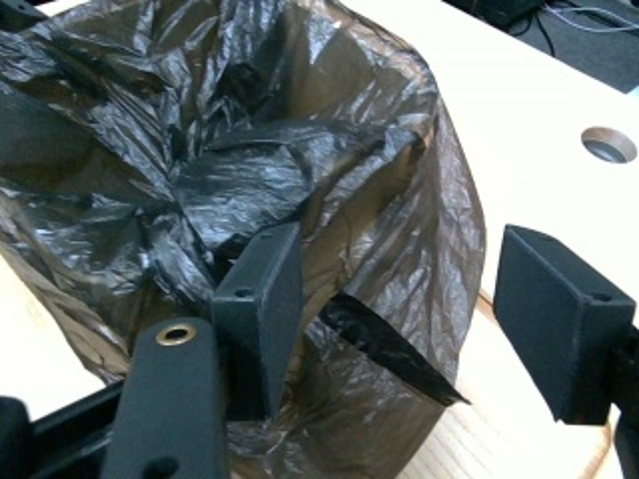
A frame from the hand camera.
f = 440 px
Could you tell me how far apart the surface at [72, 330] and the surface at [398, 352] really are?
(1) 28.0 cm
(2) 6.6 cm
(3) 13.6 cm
(3) 13.6 cm
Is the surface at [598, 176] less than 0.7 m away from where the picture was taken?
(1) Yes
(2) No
(1) Yes
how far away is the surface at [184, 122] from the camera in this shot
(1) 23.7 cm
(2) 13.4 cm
(1) 23.7 cm
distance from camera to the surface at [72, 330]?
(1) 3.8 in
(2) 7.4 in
(2) 7.4 in
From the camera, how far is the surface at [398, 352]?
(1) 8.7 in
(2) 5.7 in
(2) 5.7 in
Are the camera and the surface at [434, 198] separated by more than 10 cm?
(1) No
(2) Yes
(2) Yes
